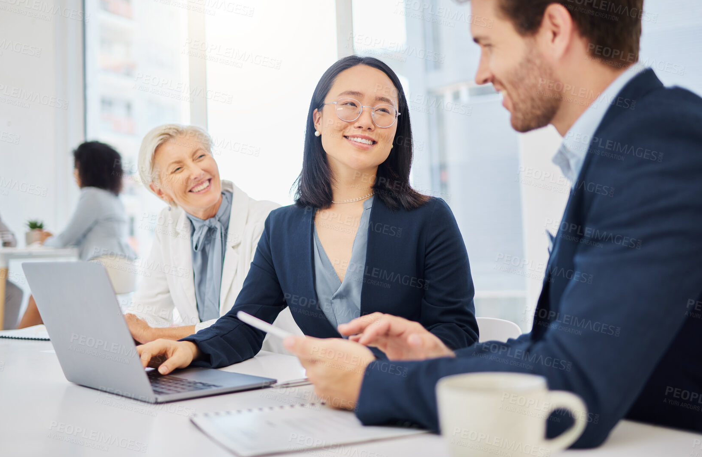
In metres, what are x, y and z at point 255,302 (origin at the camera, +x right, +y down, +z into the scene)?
(-0.26, 0.20, 1.53)

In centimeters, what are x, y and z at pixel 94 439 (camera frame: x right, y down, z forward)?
(-33, 28, 73)

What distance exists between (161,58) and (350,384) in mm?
4588

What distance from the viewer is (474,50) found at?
3362 mm

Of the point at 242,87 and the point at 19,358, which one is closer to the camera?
the point at 19,358

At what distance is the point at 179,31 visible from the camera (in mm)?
4496

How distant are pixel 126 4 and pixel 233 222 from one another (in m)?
3.80

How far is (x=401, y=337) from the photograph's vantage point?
0.92 meters

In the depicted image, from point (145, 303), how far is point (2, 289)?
247cm

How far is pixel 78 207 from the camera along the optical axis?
4.19 metres

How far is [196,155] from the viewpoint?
2222 mm

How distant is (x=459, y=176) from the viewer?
347 centimetres

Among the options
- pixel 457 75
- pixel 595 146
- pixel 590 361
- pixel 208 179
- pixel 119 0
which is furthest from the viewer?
pixel 119 0

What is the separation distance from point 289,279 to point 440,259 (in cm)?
42

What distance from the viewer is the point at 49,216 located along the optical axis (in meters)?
5.29

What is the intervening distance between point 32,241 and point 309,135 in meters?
3.52

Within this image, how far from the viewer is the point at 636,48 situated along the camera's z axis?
0.82 meters

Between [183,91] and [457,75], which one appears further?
[183,91]

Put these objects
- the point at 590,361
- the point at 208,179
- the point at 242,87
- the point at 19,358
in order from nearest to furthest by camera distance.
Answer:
the point at 590,361 → the point at 19,358 → the point at 208,179 → the point at 242,87

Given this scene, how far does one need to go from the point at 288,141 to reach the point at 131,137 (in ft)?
6.77

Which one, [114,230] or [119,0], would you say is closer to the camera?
[114,230]

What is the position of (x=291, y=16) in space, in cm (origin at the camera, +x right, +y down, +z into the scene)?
(-41, -145, 382)

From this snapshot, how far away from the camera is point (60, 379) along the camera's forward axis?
112cm
